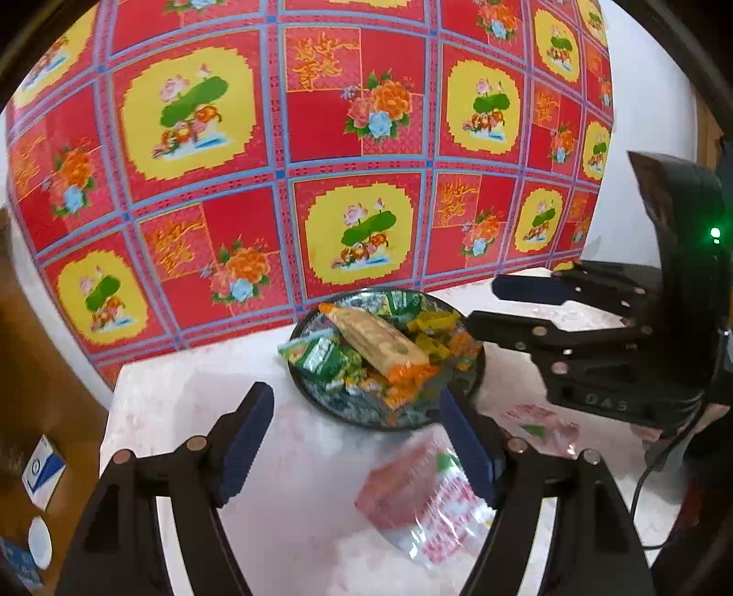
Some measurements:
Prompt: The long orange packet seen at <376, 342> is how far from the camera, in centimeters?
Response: 19.6

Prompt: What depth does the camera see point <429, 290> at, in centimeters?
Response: 35.7

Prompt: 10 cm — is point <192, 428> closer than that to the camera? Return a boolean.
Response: False

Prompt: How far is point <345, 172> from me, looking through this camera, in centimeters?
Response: 23.0

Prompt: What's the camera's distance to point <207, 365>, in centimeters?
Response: 24.6

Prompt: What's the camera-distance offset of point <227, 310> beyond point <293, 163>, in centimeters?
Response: 6.3

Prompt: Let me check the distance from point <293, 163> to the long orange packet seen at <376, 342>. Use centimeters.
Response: 16.2

